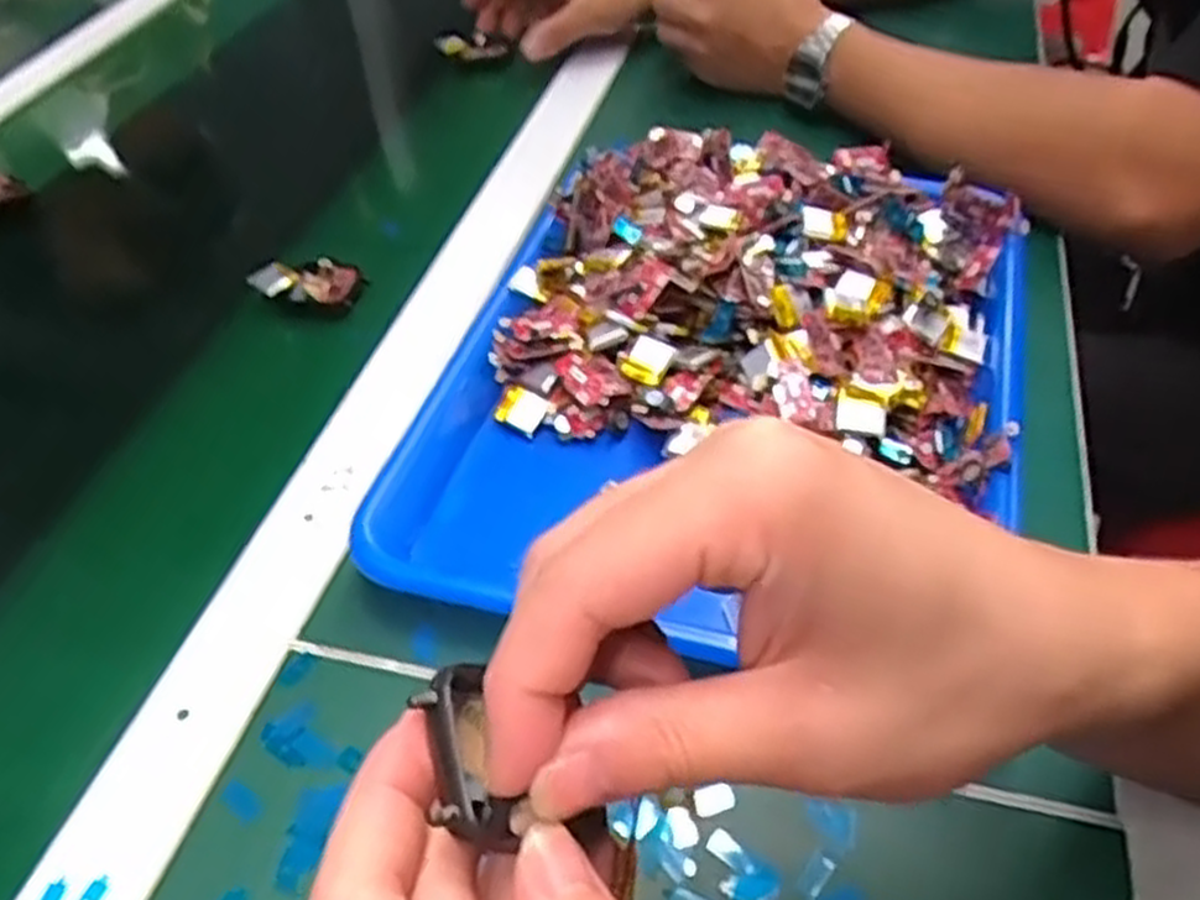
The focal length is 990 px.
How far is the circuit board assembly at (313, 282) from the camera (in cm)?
55.4
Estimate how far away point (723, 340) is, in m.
0.434
